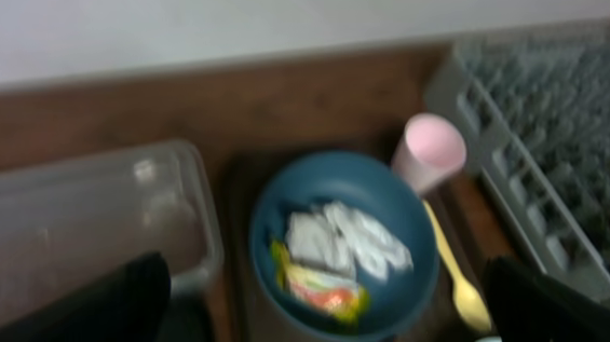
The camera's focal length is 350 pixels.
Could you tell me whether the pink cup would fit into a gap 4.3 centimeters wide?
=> no
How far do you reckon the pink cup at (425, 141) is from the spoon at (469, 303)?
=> The distance separating the pink cup at (425, 141) and the spoon at (469, 303) is roughly 19.6 centimeters.
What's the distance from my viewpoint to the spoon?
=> The spoon is at a depth of 39.8 centimeters.
